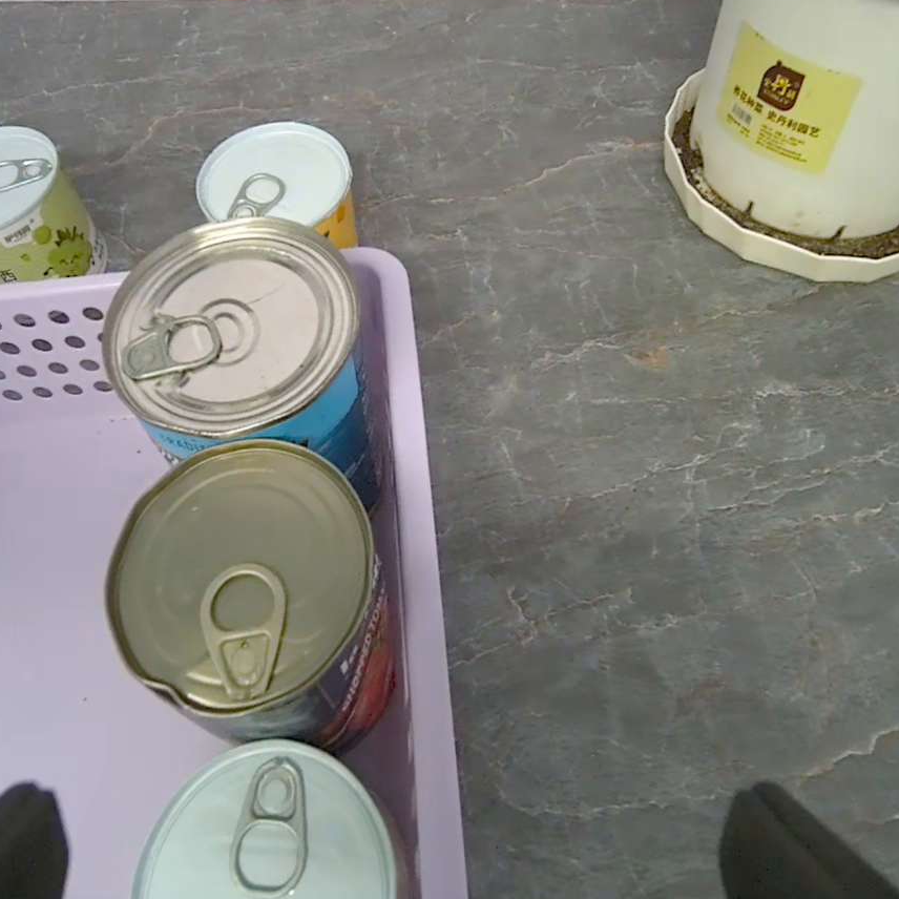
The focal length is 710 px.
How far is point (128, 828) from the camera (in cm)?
26.1
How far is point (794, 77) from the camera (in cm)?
31.8
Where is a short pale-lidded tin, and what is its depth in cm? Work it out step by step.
Position in the image: (244, 573)
Edge pixels: (110, 624), (382, 581)
Apparent size = sqrt((382 - 110)^2 + (624 - 581)^2) = 275 px
Physical size: about 7.5 cm
Depth = focal length * physical size / apparent size = 710 * 7.5 / 275 = 19.4 cm
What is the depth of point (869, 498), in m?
0.308
